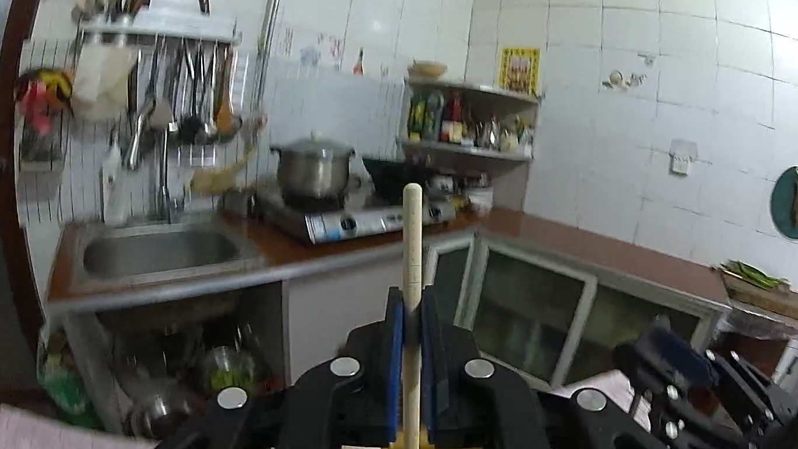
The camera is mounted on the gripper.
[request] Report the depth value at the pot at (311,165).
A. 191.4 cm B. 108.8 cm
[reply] B
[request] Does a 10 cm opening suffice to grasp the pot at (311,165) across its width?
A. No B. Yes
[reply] A
